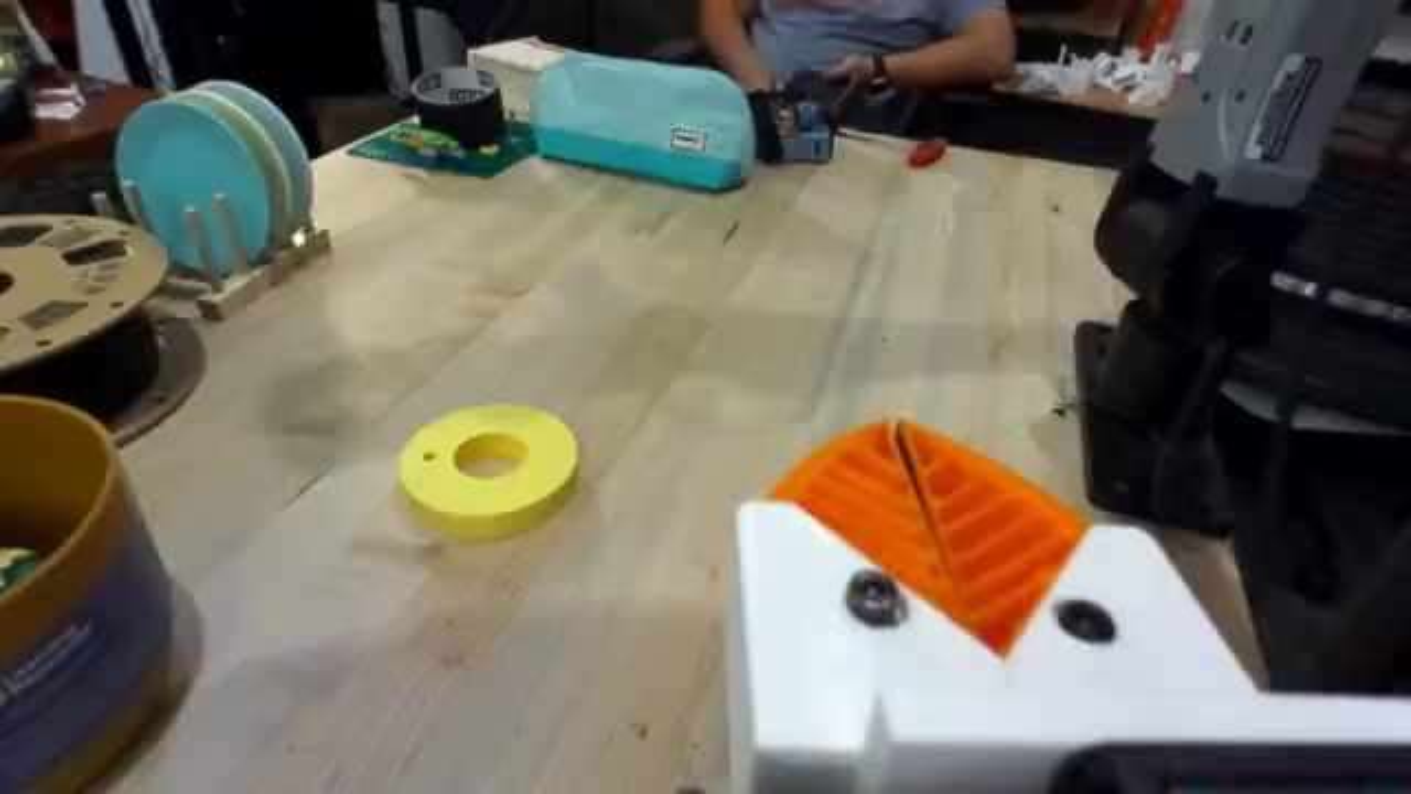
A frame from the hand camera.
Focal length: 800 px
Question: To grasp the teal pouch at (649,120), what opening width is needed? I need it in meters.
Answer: 0.101 m

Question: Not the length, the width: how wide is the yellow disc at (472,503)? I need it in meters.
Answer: 0.086 m

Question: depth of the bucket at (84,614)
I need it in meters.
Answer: 0.249 m

